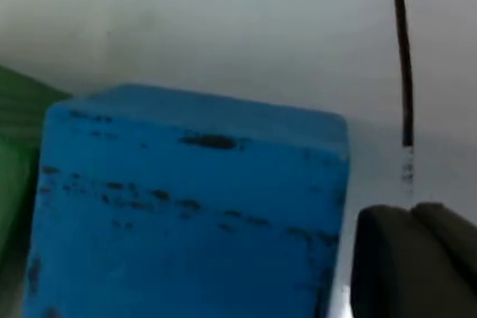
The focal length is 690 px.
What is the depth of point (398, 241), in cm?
10.3
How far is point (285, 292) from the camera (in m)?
0.113
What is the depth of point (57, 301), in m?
0.125
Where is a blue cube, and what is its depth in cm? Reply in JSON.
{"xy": [185, 205], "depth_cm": 11.7}
